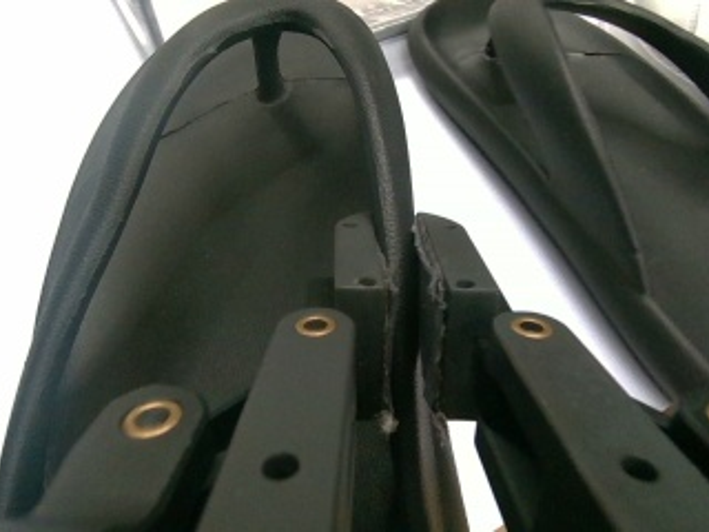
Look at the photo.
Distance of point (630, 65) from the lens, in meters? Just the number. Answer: 0.247
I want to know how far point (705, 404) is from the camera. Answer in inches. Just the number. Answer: 2.4
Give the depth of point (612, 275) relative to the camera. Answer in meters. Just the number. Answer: 0.177
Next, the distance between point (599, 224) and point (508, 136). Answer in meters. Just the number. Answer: 0.061
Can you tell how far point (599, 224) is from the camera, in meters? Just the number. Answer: 0.178
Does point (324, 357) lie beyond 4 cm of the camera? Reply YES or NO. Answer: YES.
